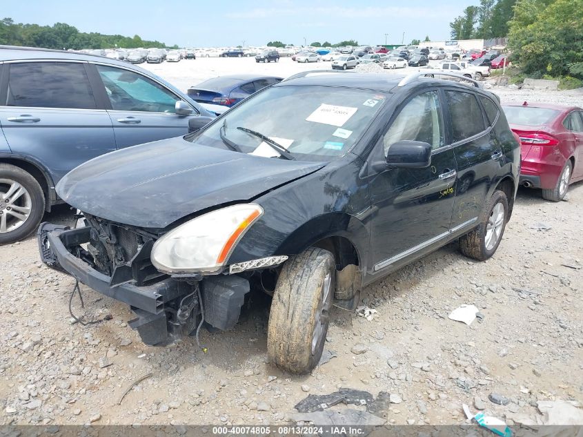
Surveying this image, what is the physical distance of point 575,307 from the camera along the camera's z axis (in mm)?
4297

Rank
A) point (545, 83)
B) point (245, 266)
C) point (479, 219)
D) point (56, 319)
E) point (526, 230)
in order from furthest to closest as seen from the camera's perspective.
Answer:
point (545, 83) → point (526, 230) → point (479, 219) → point (56, 319) → point (245, 266)

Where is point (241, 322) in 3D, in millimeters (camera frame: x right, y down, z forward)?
(-357, 733, 3609)

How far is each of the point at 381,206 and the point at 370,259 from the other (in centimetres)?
37

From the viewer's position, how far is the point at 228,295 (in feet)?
8.68

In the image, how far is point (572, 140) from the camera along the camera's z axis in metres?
8.09

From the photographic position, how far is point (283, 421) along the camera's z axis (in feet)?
9.06

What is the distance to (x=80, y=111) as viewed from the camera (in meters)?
5.36

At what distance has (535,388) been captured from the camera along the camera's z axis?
3.18 meters

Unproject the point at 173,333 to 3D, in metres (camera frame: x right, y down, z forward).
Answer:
(-0.64, 0.63, 2.79)

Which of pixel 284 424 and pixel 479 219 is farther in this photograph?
pixel 479 219

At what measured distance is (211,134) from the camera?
4.10 m

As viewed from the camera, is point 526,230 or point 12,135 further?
point 526,230

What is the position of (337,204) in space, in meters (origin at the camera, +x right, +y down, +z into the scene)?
(0.28, -0.08, 3.08)

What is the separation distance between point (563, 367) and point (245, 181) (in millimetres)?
2465

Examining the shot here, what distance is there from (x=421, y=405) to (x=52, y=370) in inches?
87.3

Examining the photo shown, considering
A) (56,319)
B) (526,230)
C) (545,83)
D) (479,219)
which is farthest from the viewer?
(545,83)

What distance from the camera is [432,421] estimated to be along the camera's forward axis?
2.85 metres

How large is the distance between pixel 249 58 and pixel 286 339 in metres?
80.5

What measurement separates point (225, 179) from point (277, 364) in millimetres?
1133

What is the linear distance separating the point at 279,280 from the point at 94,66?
388 cm

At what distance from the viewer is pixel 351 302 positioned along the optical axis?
344 centimetres

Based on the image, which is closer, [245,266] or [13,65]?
[245,266]
